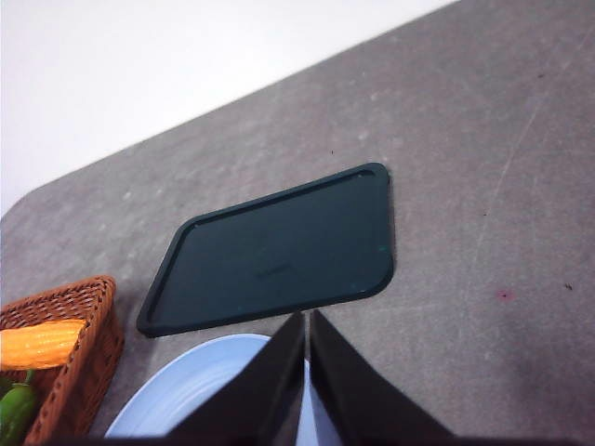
### How far away does pixel (33, 370) sit from the point where this was shot?
Its depth is about 16.1 inches.

### In the actual world, the plate at pixel (185, 396) is how far from pixel (116, 17)?
Best guess: 24.7 inches.

### Pixel (411, 177) vs pixel (131, 402): is the first one farther from the camera? (Y/N)
Y

### dist pixel (411, 177) to pixel (33, 370)?
16.1 inches or so.

### How far does the camera sit from the plate at pixel (185, 396)?
13.6 inches, roughly.

### What is the depth value of pixel (376, 249)?
Roughly 13.8 inches.

### Find the depth of pixel (116, 17).
The camera is 27.2 inches from pixel (116, 17).

